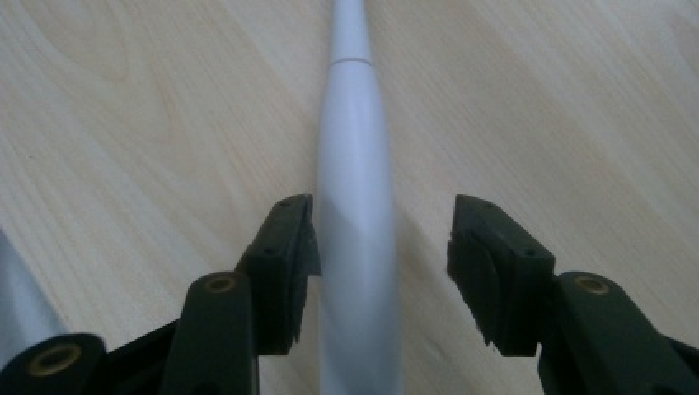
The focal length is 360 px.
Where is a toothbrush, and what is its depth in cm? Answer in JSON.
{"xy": [360, 329], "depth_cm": 8.9}
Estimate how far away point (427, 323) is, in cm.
12.8
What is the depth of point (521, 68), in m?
0.143
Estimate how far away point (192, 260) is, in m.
0.128
